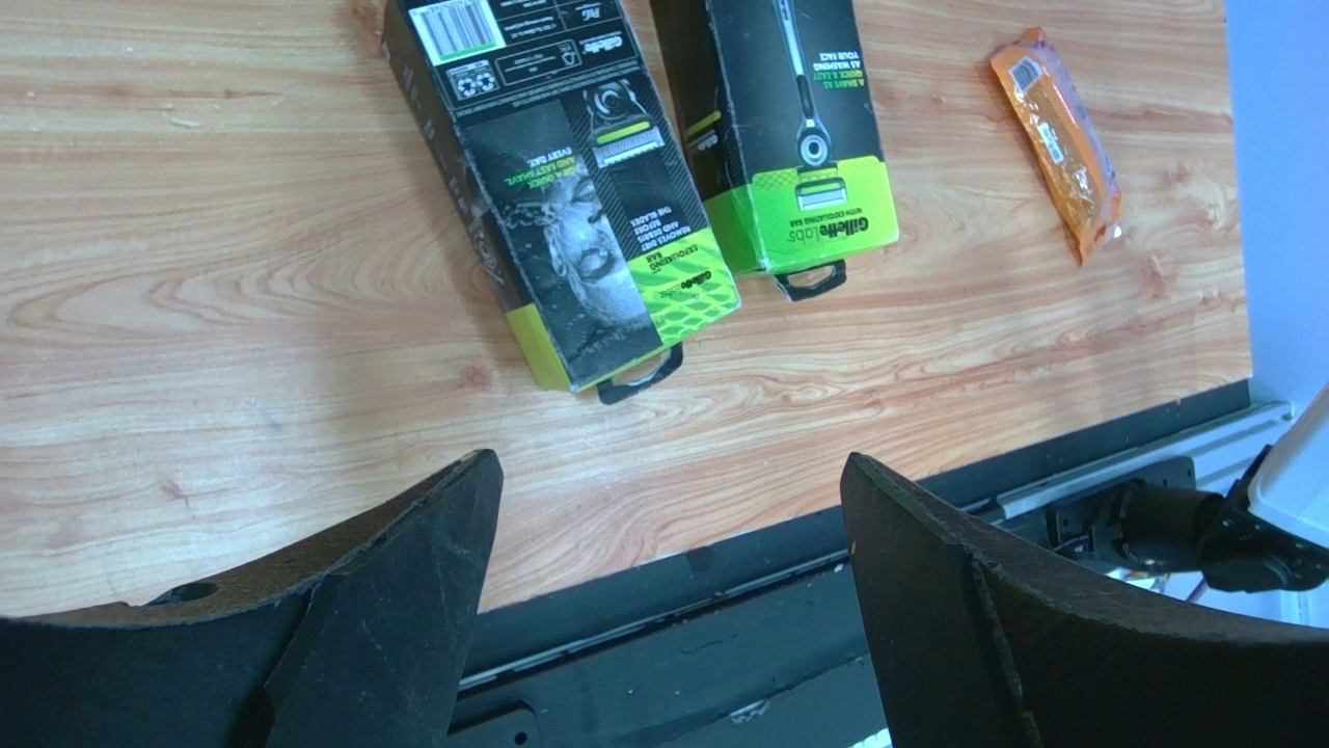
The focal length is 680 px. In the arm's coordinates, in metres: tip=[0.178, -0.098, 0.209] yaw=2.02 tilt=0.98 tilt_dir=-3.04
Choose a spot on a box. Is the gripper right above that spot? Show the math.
Box: pixel (523, 76)
Going straight down, the gripper lands at: (488, 425)
Error right in the image ≈ 0.001 m
Error up in the image ≈ 0.152 m
Image right, in the arm's axes = (cos(yaw), sin(yaw)) = (cos(2.02), sin(2.02)) = (-0.434, 0.901)
Image up, in the arm's axes = (-sin(yaw), cos(yaw)) = (-0.901, -0.434)
Move = error right · image right + error up · image up = 0.001 · (-0.434, 0.901) + 0.152 · (-0.901, -0.434) = (-0.137, -0.065) m
New position = tip + move = (0.178, -0.098) + (-0.137, -0.065) = (0.041, -0.163) m
Distance to move = √((-0.137)² + (-0.065)²) = 0.152 m
Lined up (within 0.02 m)? 0.152 ≥ 0.02, so no
